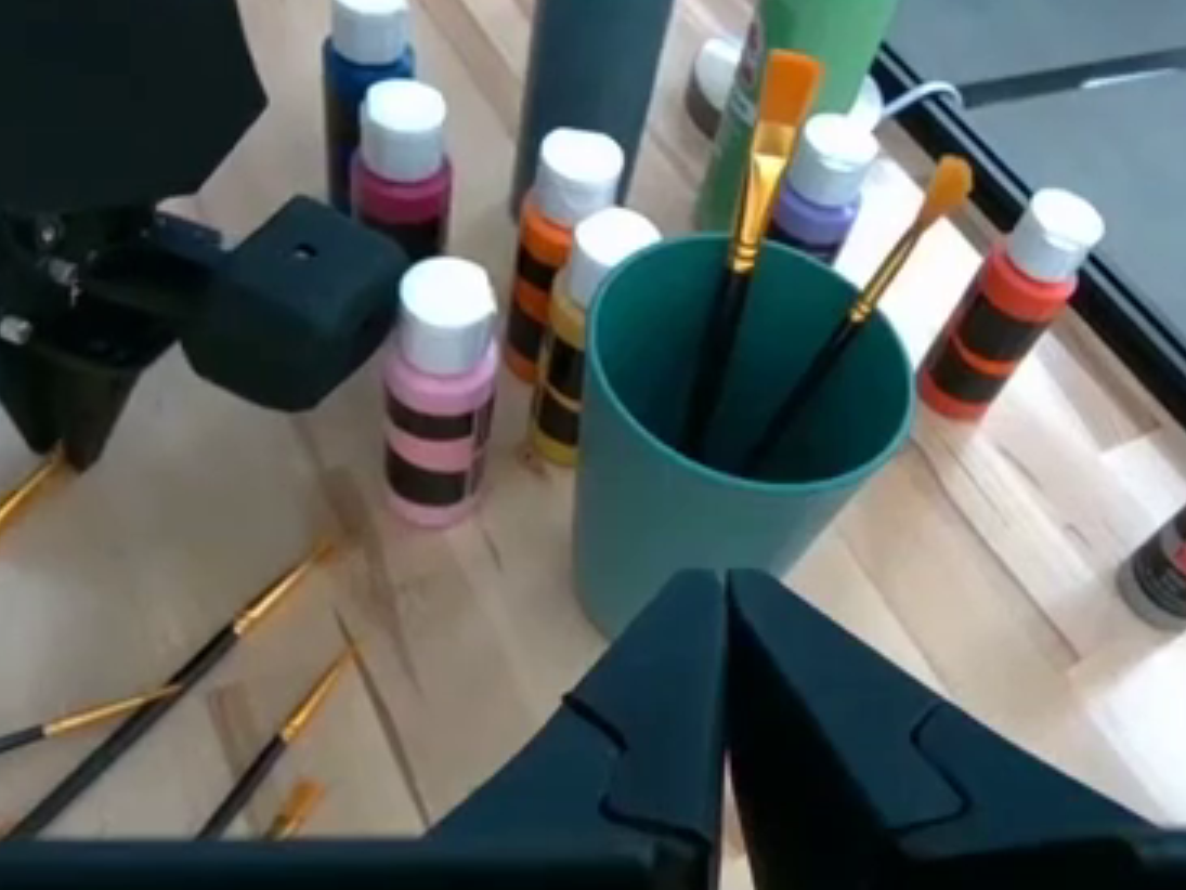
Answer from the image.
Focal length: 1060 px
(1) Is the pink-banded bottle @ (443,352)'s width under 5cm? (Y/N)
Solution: Y.
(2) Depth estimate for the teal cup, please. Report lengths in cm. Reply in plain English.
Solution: About 26.9cm.
